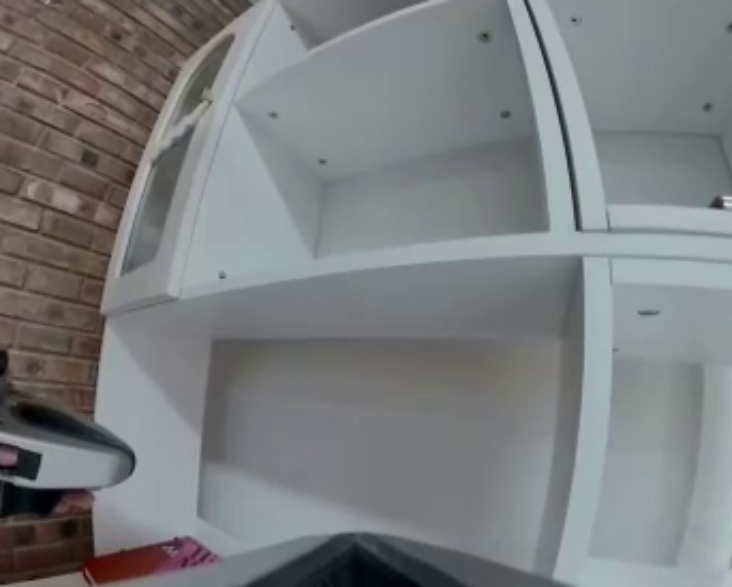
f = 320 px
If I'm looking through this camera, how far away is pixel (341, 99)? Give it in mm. 463 millimeters
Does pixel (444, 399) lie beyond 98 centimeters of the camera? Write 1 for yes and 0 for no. 0
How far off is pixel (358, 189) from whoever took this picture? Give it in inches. 24.2 inches
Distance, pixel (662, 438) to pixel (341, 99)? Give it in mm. 647 millimeters
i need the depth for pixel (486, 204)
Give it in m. 0.477 meters
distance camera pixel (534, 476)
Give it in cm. 38.0 centimeters
